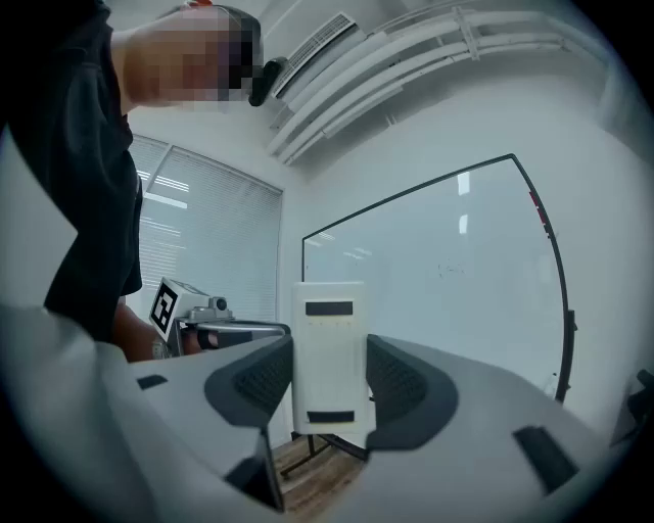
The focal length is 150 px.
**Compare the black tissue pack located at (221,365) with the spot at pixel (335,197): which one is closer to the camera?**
no black tissue pack in view

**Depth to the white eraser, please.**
9 cm

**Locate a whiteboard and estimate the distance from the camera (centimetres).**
(440,275), 49 cm

